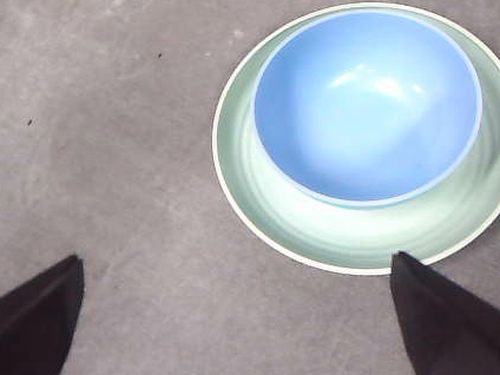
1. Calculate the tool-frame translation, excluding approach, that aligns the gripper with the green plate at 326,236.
Go 5.8 cm right and 11.1 cm down.
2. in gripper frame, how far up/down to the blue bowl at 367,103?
The gripper should go 4.1 cm down.
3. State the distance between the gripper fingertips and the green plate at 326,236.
Looks like 23.5 cm.
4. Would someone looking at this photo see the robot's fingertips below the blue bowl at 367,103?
Yes.
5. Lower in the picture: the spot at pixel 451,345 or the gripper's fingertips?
The spot at pixel 451,345 is lower in the picture.
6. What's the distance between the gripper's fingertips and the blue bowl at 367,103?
28.6 cm.
